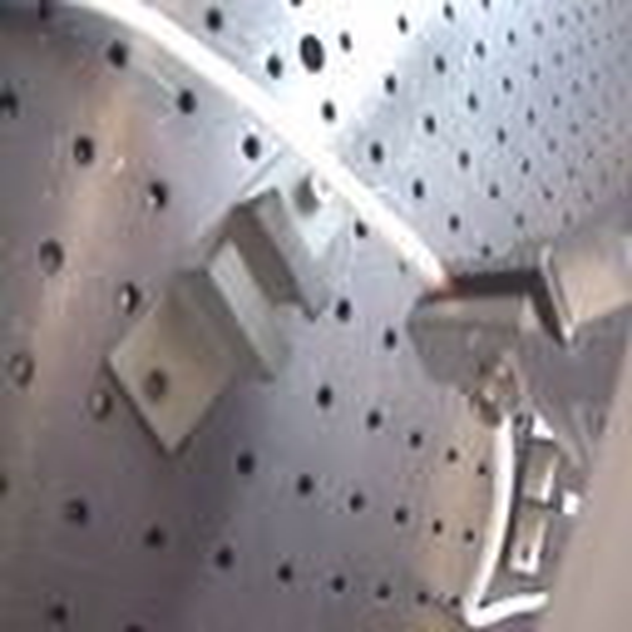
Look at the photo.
In this image, the depth of the grey fixture block @ [234, 303] is roughly 5.2 inches.
Along the camera's viewing axis, point [219, 501] is 6.2 inches out.
The depth of point [466, 397] is 8.9 inches.
In this image, the depth of point [155, 525] is roughly 5.8 inches.
